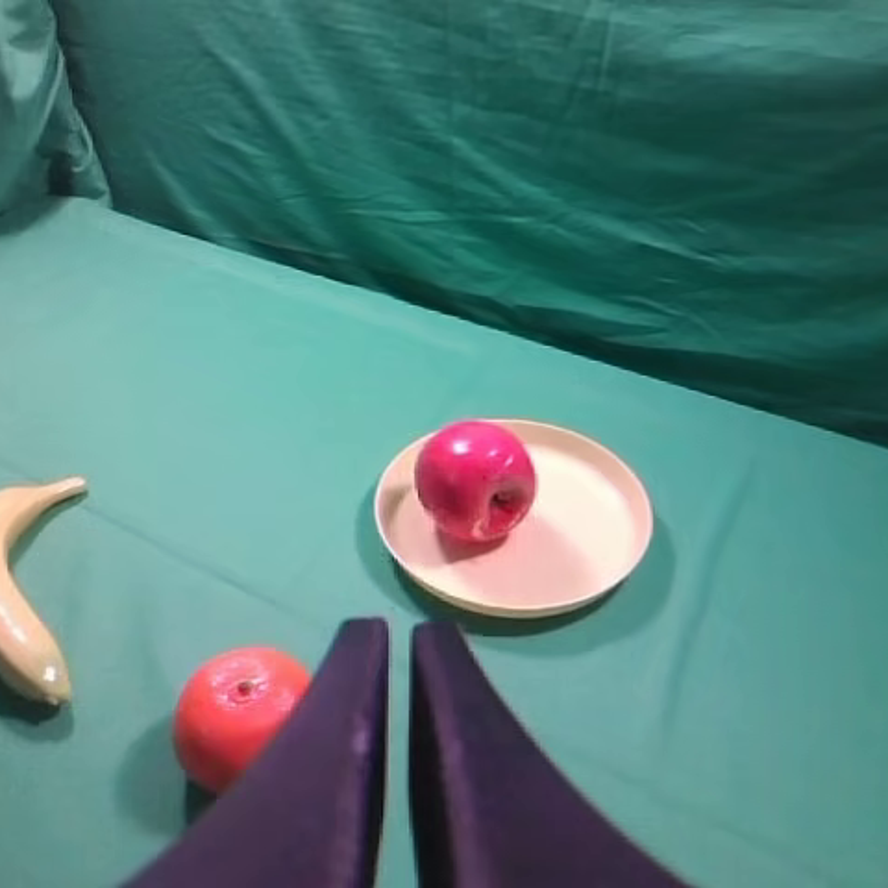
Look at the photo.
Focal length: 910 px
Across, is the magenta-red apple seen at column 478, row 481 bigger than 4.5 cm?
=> Yes.
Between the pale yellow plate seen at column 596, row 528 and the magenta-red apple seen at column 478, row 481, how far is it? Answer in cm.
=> 10.9 cm.
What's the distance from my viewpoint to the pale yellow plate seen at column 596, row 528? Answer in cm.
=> 62.8 cm.
